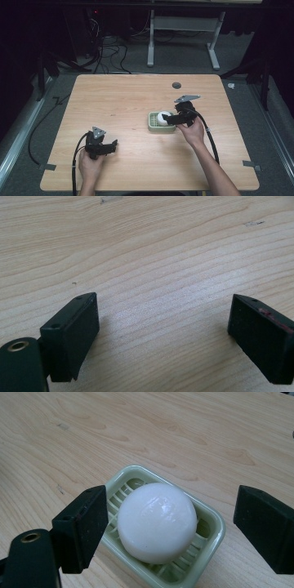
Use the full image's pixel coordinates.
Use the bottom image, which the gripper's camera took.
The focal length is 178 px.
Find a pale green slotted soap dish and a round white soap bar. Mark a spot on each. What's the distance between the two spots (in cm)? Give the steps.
Pale green slotted soap dish: at (210, 545), depth: about 14.4 cm
Round white soap bar: at (158, 521), depth: about 13.6 cm
Gap across the image: about 4.7 cm
Depth gap = 14.4 - 13.6 = 0.8 cm
Distance = sqrt(gap across the image^2 + depth gap^2) = sqrt(4.7^2 + 0.8^2) = 4.8 cm
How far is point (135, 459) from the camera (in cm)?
24.0
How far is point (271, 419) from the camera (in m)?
0.265
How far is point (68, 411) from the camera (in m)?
0.309
